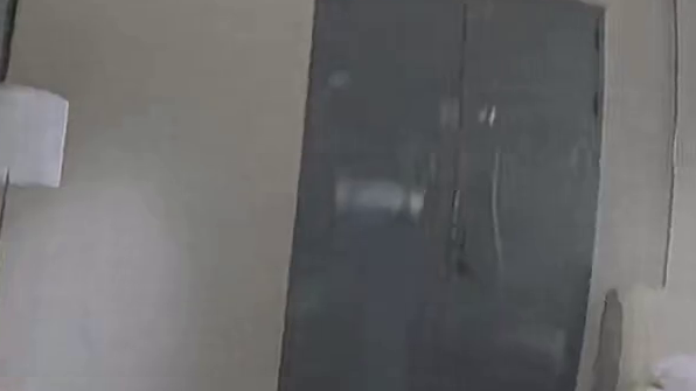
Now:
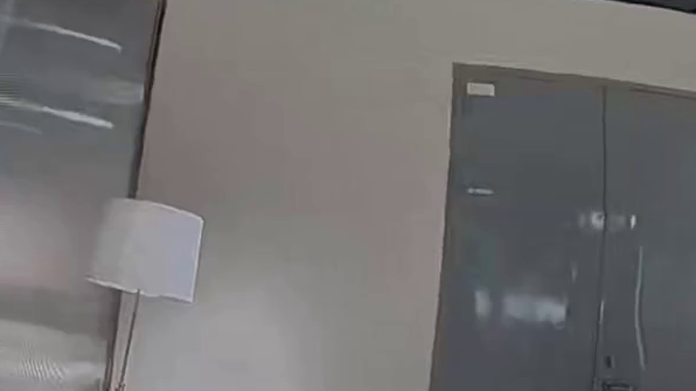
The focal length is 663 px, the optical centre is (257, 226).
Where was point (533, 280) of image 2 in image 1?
[392, 170]
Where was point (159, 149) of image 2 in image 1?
[28, 36]
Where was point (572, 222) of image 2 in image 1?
[432, 114]
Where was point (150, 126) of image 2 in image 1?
[19, 13]
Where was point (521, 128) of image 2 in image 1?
[384, 21]
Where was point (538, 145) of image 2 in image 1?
[400, 37]
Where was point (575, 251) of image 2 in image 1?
[433, 143]
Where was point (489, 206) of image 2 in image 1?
[350, 93]
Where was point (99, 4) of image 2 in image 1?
out of view
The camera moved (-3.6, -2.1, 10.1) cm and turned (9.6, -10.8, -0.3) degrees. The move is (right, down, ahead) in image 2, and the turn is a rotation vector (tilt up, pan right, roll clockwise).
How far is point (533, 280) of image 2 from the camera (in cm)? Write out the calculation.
In image 1: (392, 170)
Lens distortion: too large to triangulate
Depth ≈ 263.1 cm
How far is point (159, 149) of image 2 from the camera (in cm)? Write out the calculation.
In image 1: (28, 36)
Lens distortion: too large to triangulate
Depth ≈ 299.5 cm
